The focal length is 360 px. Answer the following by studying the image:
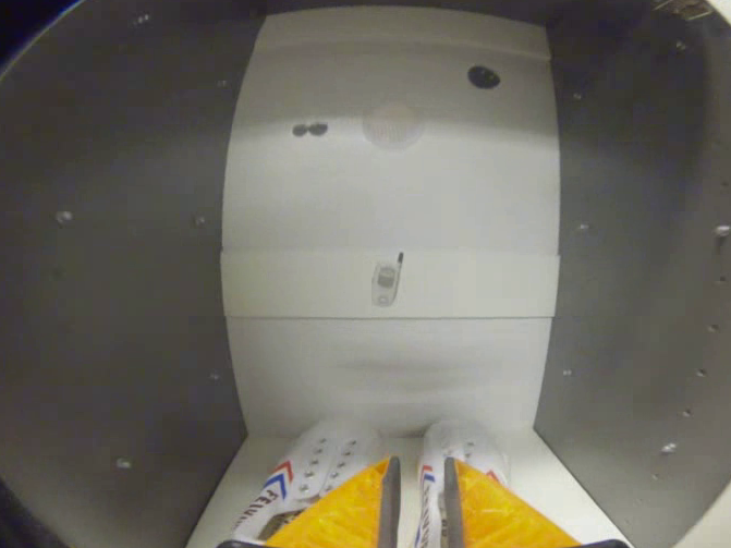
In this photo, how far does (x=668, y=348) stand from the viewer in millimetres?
159

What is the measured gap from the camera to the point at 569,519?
188mm

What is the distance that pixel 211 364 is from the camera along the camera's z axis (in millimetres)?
318

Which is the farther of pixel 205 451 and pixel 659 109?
pixel 205 451

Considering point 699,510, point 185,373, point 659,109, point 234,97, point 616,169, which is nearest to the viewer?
point 699,510

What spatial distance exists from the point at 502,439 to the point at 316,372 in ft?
0.75

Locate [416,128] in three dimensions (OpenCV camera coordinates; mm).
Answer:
(45, -174, 338)

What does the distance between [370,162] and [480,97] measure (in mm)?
149

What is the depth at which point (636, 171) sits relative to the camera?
198 mm

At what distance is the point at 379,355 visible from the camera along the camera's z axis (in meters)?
0.36

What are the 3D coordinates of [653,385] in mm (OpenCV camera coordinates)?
(188, 79, 168)

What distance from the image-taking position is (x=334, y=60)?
333 mm

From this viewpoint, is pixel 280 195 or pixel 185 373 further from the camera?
pixel 280 195

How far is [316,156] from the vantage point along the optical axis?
0.34 m

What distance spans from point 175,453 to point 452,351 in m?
0.29

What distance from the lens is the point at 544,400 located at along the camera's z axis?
338mm

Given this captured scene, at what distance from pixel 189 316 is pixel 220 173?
163 millimetres

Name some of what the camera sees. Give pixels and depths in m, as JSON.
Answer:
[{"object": "open shoe cabinet", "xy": [391, 186], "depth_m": 0.343}, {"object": "white crosspiece", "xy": [489, 284], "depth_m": 0.345}, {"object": "cabinet floor", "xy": [572, 504], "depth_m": 0.206}]
